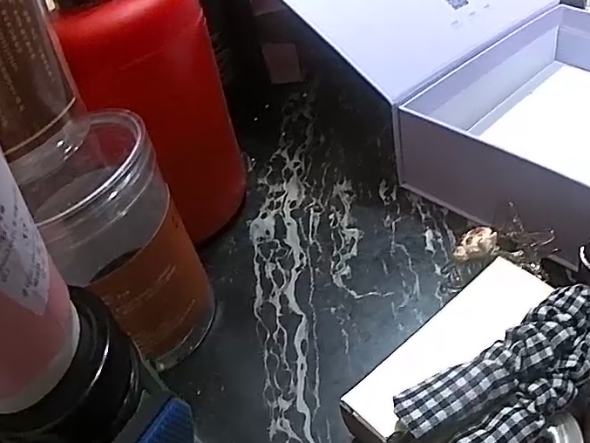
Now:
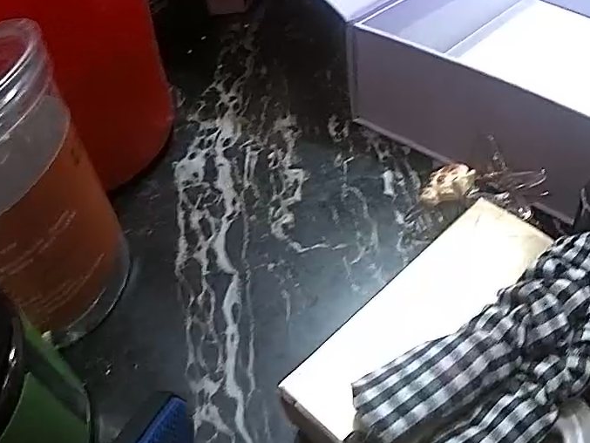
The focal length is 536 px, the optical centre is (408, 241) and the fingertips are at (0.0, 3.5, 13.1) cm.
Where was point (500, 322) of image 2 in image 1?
[502, 353]
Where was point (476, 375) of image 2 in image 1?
[482, 391]
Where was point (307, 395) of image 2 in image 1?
[360, 405]
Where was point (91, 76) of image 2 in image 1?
[180, 153]
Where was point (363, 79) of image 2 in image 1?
[407, 154]
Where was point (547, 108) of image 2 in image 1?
[557, 180]
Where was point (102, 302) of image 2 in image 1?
[192, 337]
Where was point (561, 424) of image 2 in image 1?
[552, 431]
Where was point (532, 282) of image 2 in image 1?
[529, 323]
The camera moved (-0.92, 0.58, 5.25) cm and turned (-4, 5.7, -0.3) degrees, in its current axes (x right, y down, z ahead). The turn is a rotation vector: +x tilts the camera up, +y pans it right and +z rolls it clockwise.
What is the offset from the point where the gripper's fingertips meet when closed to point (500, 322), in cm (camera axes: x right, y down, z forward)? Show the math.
Match in image 1: (502, 353)
Lens distortion: small
Without the rotation = (502, 353) rotated by (4, -5.7, 0.3) degrees = (447, 314)
Parallax in x = 447 - 500 = -53 px
Pixels from centre = 447 - 408 = 39 px
Depth = (focal length * move right - pixels from centre * move ahead) / parallax = (536 * (-0.92) - 39 * 5.25) / (-53) = (-493.12 - 204.75) / (-53) = -697.87 / (-53) = 13.2 cm
Right of the camera = (x - centre x) * depth / focal length = (500 - 408) * 13.2 / 536 = 2.3 cm
Down from the camera = (y - centre y) * depth / focal length = (322 - 241) * 13.2 / 536 = 2.0 cm
Offset = (right, down, depth) - fingertips = (2.3, 2.0, 13.2) - (0.0, 3.5, 13.1) = (2.3, -1.5, 0.1) cm
Would the fingertips close on that exact spot? maybe
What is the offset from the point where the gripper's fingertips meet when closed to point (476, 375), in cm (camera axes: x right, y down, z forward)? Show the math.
Match in image 1: (482, 391)
Lens distortion: small
Without the rotation = (482, 391) rotated by (4, -5.7, 0.3) degrees = (427, 350)
Parallax in x = 427 - 476 = -49 px
Pixels from centre = 427 - 408 = 19 px
Depth = (focal length * move right - pixels from centre * move ahead) / parallax = (536 * (-0.92) - 19 * 5.25) / (-49) = (-493.12 - 99.75) / (-49) = -592.87 / (-49) = 12.1 cm
Right of the camera = (x - centre x) * depth / focal length = (476 - 408) * 12.1 / 536 = 1.5 cm
Down from the camera = (y - centre y) * depth / focal length = (375 - 241) * 12.1 / 536 = 3.0 cm
Offset = (right, down, depth) - fingertips = (1.5, 3.0, 12.1) - (0.0, 3.5, 13.1) = (1.5, -0.5, -1.0) cm
Would the fingertips close on that exact spot? yes
